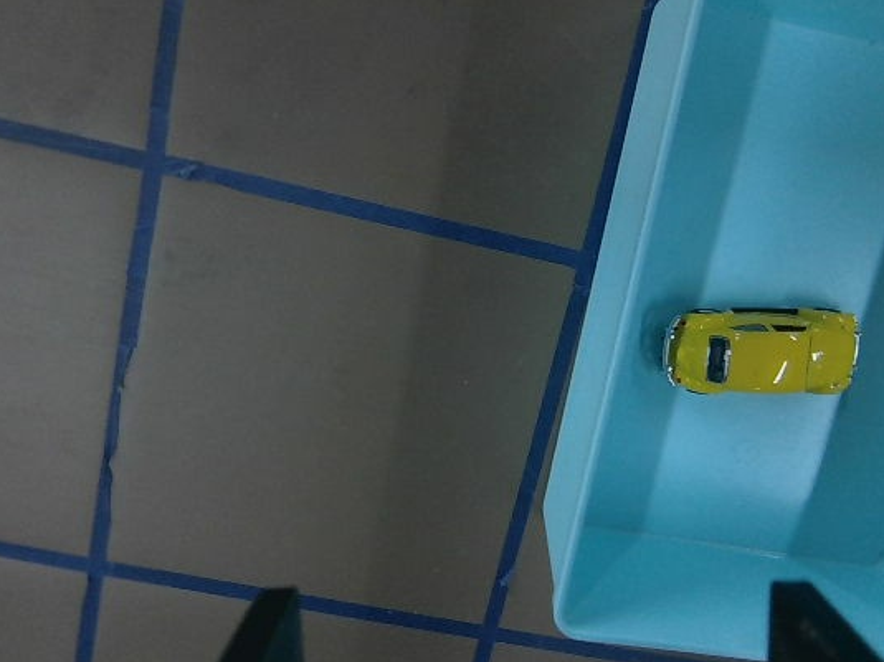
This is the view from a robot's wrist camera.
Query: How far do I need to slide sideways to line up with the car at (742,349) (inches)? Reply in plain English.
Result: The off-center distance of the car at (742,349) from the gripper centerline is 5.1 inches to the right.
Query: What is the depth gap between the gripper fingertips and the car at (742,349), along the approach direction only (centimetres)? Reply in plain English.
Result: To be level with the car at (742,349), the gripper must still advance 25.2 centimetres.
